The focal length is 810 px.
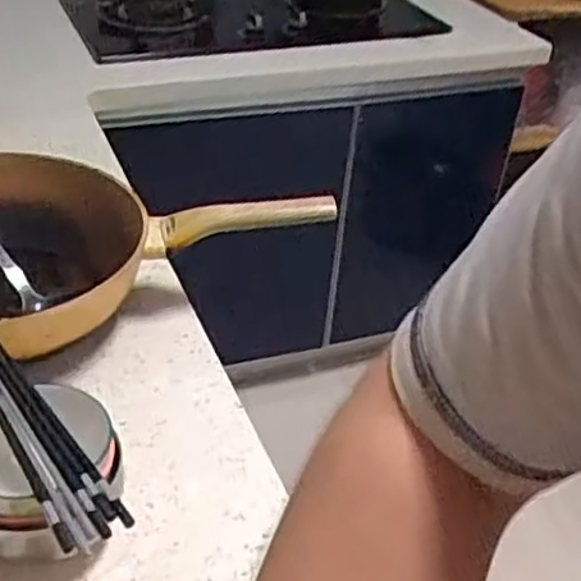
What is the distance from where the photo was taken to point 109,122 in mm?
1330

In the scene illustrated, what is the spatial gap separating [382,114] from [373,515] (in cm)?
131.9

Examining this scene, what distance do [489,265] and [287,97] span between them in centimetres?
121.4

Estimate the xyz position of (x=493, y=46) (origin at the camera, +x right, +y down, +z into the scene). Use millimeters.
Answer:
(406, -489, 1646)

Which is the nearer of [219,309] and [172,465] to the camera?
[172,465]

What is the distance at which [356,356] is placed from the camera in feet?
6.50

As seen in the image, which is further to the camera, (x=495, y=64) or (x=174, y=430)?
(x=495, y=64)

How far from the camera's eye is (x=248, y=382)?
1.87 meters

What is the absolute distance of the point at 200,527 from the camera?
0.64 meters

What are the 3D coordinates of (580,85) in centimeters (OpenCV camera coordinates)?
(69.8, -49.5, 198.6)

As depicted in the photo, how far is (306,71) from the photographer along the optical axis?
4.884ft

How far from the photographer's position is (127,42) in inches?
63.95

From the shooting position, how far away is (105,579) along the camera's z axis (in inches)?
23.50

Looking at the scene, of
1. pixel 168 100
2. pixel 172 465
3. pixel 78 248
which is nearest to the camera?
pixel 172 465

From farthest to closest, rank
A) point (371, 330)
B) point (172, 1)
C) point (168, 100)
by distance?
point (371, 330)
point (172, 1)
point (168, 100)

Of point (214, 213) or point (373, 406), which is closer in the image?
point (373, 406)

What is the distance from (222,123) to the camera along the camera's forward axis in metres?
1.45

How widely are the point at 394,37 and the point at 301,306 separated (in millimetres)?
598

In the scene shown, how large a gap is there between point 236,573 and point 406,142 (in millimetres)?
1205

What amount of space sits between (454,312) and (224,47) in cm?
124.5

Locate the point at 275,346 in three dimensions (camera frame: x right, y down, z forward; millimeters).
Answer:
(-33, 126, 1833)

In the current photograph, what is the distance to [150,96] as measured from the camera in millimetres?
1348

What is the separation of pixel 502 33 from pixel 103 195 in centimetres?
103.1
